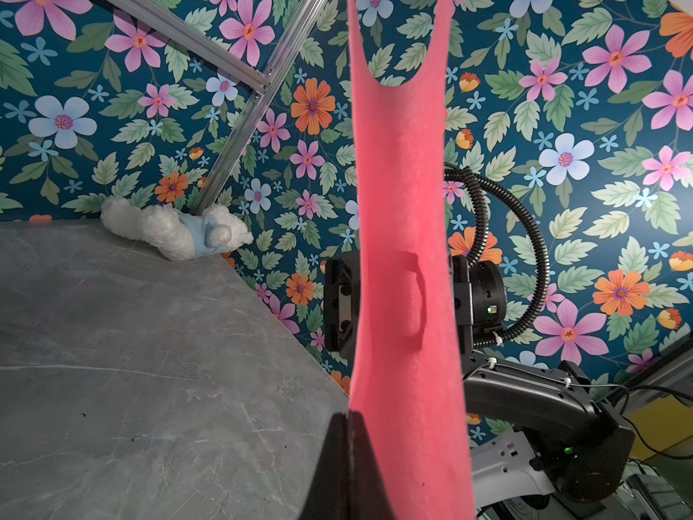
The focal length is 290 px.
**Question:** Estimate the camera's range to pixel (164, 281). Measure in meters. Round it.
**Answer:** 0.62 m

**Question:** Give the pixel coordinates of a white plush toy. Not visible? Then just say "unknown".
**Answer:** (175, 235)

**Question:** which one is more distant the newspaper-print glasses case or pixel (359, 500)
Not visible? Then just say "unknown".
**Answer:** unknown

